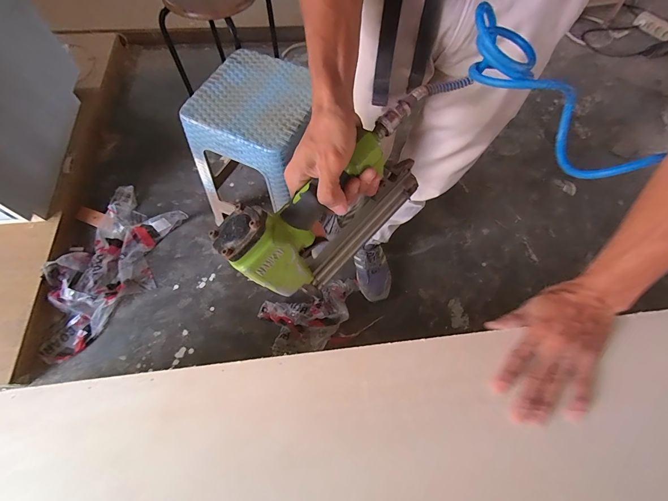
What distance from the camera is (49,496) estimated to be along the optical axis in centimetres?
32.7

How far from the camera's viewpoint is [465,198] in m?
1.18

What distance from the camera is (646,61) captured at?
4.692ft

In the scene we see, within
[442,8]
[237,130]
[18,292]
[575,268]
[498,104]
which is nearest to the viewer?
[442,8]

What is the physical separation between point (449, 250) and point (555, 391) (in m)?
0.76

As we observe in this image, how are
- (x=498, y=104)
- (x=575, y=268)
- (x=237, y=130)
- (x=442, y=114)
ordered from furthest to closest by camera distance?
(x=575, y=268)
(x=237, y=130)
(x=442, y=114)
(x=498, y=104)

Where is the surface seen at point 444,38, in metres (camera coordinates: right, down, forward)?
(0.150, -0.286, 0.432)

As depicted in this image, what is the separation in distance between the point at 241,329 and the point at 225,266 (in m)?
0.22

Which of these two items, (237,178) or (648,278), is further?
(237,178)

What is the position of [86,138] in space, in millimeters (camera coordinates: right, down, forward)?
(-883, -401, 1144)

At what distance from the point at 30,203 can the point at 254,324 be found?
2.863 ft

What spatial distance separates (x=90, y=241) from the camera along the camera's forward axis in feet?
3.60

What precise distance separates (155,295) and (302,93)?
750 millimetres

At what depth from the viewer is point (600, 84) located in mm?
1430

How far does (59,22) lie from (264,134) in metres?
1.28

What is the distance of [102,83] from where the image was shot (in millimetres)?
1258

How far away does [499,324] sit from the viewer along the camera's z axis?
0.41m

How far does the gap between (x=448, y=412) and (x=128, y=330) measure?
0.95m

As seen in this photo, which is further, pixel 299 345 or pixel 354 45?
pixel 299 345

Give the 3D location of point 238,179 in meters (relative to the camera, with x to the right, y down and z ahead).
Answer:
(-0.353, -0.262, 1.183)

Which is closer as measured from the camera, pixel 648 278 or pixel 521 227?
pixel 648 278

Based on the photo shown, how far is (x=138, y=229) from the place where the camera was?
104.7cm

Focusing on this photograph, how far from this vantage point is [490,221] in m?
1.14
